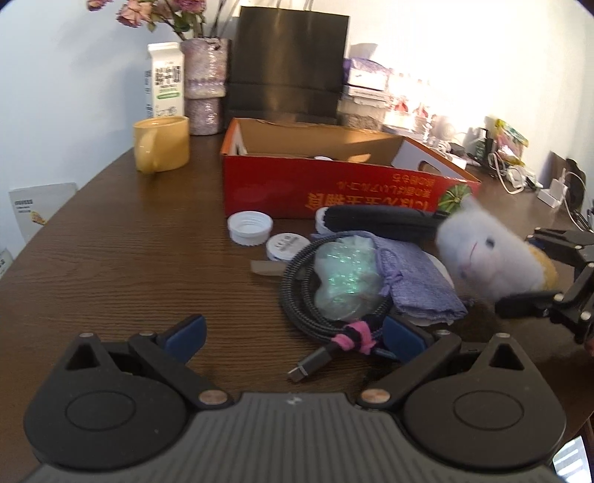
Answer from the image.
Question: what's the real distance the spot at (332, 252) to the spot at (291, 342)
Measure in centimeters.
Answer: Approximately 6.6 centimetres.

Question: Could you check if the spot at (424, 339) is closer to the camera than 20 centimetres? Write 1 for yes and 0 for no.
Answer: 1

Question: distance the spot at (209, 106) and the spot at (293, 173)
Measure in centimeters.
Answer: Approximately 44.1 centimetres.

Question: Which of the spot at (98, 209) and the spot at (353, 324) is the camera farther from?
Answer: I think the spot at (98, 209).

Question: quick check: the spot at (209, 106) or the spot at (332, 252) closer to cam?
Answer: Looks like the spot at (332, 252).

